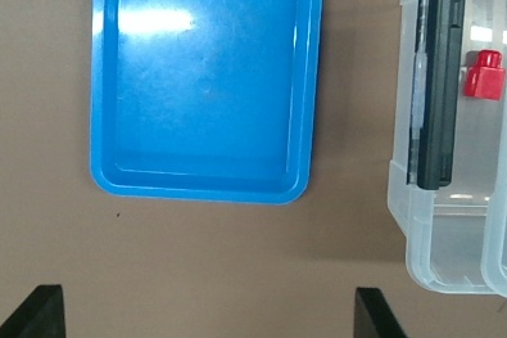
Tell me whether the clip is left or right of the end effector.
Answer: right
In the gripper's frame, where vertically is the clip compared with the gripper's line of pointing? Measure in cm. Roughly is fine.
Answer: 7 cm up
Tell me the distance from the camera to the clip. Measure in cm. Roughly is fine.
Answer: approx. 44 cm
